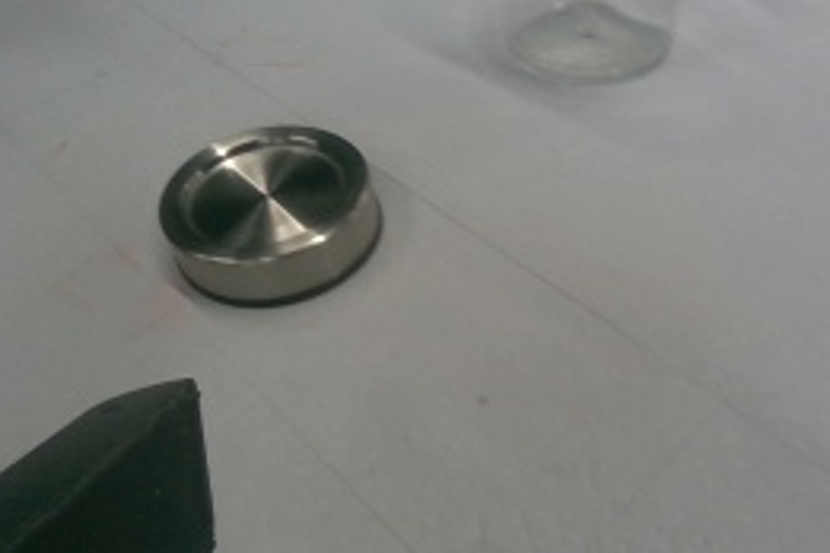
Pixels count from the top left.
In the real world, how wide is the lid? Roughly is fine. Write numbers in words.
seven centimetres
